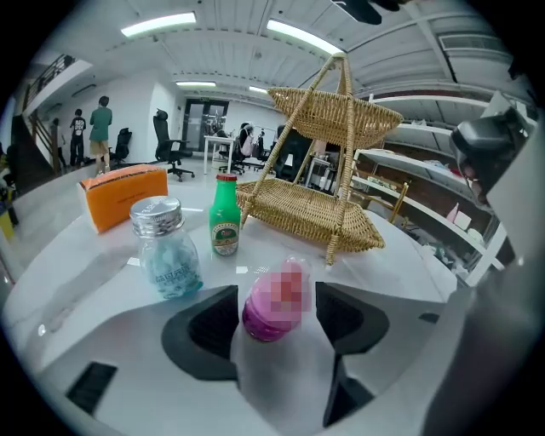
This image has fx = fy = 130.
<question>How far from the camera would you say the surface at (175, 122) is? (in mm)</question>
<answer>3316 mm</answer>
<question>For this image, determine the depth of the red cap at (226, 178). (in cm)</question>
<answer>11.2 cm</answer>
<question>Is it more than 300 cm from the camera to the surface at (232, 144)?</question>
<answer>nope</answer>
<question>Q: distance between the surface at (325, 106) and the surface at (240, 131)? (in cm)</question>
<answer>299.1 cm</answer>
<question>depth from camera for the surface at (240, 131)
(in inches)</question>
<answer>94.9 in</answer>
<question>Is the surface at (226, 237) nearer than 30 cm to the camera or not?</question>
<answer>yep</answer>
